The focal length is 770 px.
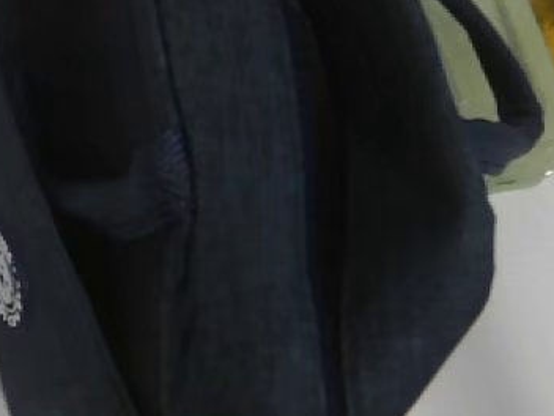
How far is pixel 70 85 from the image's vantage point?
24.9 centimetres

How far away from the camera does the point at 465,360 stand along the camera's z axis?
1.372ft

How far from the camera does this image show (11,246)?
11.39 inches

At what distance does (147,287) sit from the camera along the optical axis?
0.215m

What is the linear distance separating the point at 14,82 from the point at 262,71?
0.120m

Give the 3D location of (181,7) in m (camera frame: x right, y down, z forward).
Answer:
(-0.024, -0.050, 0.190)

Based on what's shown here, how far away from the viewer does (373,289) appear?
0.215m

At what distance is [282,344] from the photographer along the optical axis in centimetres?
20.2

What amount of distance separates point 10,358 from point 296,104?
0.183 m

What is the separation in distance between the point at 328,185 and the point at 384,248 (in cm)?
2.3

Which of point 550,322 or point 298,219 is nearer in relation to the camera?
point 298,219

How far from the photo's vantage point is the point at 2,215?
29.3 cm

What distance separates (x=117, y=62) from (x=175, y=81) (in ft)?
0.107

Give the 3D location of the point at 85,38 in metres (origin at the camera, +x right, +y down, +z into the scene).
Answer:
(-0.059, -0.052, 0.232)

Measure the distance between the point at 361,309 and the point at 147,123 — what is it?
7.7 centimetres

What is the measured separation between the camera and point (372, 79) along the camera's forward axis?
20.1cm

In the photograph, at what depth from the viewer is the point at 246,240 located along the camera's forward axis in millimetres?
195

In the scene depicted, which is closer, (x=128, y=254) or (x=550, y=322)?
(x=128, y=254)

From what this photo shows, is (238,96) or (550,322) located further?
(550,322)

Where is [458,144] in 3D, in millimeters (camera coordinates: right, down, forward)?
(46, -16, 197)

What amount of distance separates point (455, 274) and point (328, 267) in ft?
0.111
